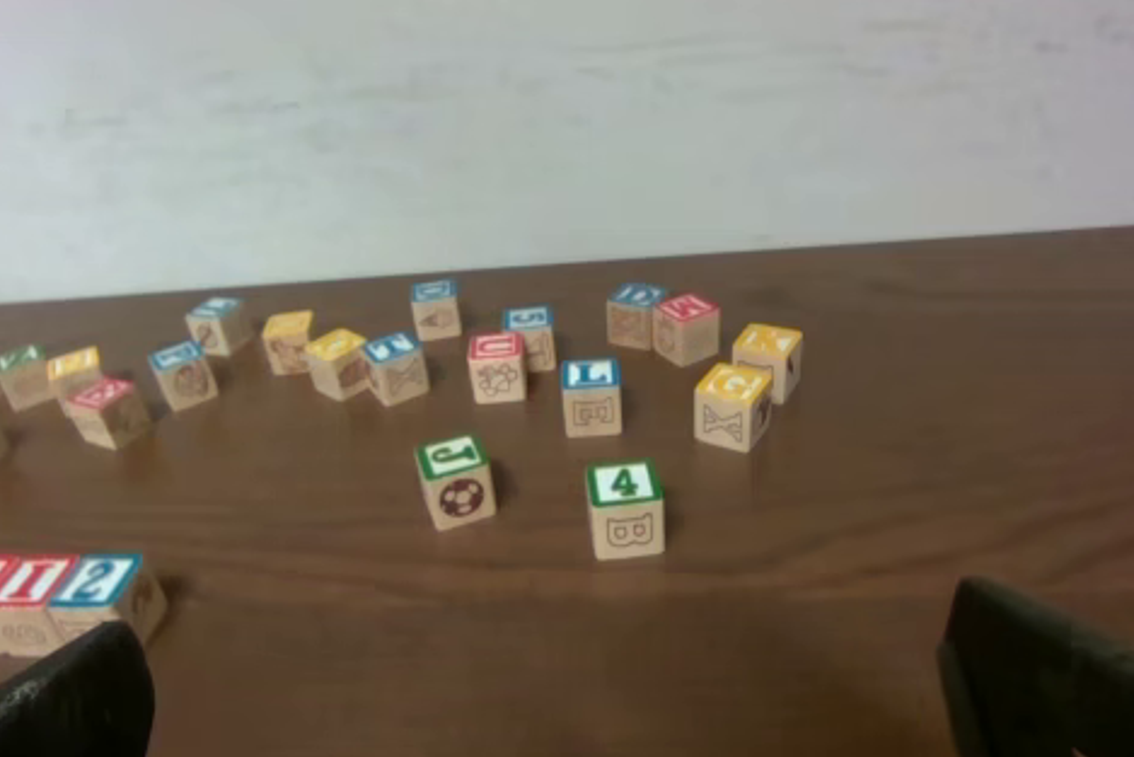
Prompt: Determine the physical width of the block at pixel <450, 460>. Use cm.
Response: About 3.0 centimetres.

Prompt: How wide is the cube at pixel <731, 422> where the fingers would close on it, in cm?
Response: About 3.6 centimetres.

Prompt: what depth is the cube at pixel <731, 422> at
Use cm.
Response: About 38.6 centimetres.

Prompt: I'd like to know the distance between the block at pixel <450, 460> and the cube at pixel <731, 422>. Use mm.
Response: About 139 millimetres.

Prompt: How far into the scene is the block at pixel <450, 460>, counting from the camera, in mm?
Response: About 364 millimetres.

